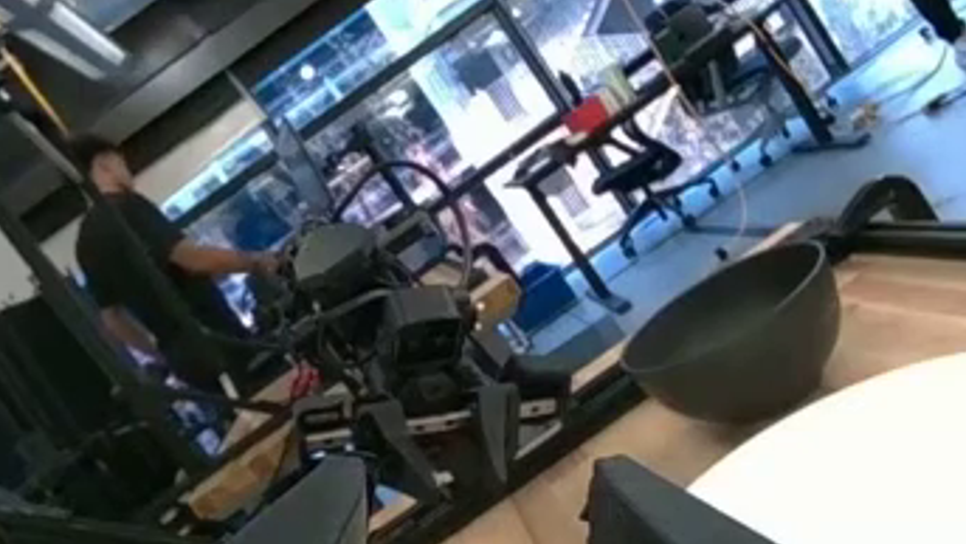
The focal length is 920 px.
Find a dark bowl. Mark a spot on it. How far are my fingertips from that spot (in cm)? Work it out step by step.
Where the fingertips would meet: pixel (499, 511), depth ≈ 10.9 cm
Dark bowl: pixel (730, 350), depth ≈ 55.8 cm
Ahead = object depth - fingertip depth = 55.8 - 10.9 = 44.9 cm
Right of the fingertips ≈ 18.4 cm
Down from the fingertips ≈ -2.1 cm
Distance = √(ahead² + right² + down²) = √(44.9² + 18.4² + (-2.1)²) = 48.6 cm
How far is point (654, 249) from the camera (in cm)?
398.5
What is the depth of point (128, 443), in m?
2.15
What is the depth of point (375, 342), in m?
0.61
